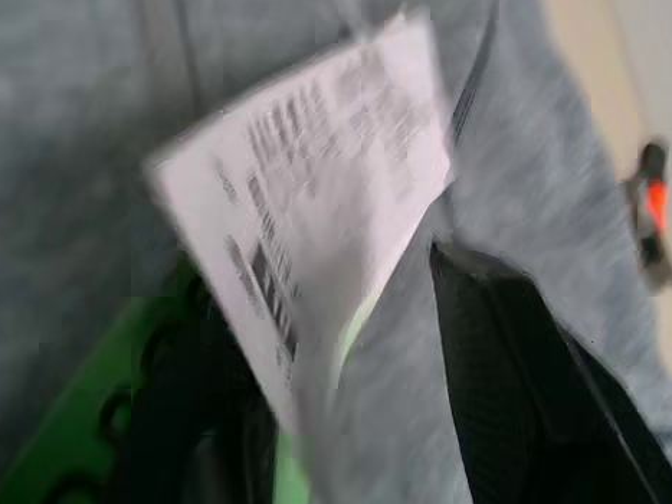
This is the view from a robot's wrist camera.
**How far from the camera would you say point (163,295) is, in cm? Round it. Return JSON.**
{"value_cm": 8}

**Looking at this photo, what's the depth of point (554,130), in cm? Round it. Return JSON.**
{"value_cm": 19}

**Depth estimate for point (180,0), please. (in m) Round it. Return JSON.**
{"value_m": 0.09}

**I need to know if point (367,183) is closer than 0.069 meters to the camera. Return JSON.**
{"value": false}

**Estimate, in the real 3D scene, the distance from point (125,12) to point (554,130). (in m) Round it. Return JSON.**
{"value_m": 0.15}

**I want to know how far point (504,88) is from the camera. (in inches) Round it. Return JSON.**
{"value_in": 7}

